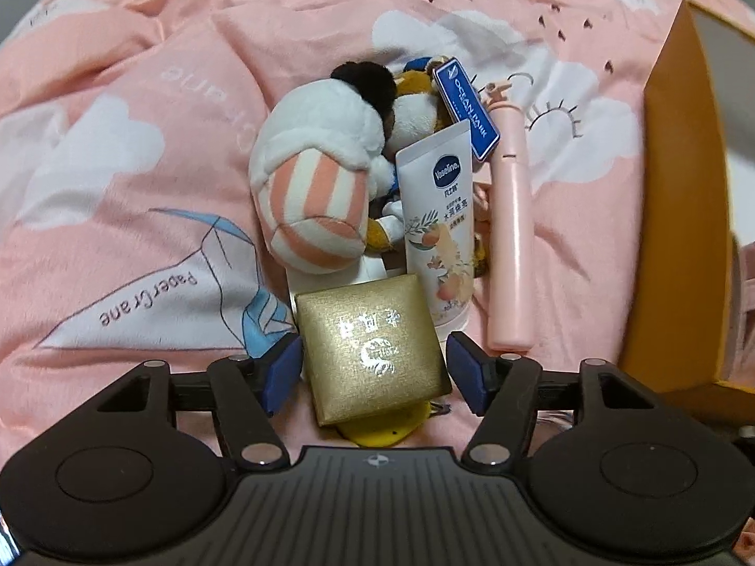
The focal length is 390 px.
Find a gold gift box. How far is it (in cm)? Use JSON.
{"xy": [373, 354], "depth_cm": 14.8}
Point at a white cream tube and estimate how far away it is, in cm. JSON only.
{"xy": [440, 224], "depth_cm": 18.3}
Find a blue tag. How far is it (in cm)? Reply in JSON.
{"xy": [466, 110], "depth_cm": 21.6}
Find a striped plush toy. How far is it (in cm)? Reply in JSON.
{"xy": [318, 193], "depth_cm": 17.4}
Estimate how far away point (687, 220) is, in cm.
17.3
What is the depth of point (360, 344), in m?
0.149
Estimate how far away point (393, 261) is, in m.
0.219
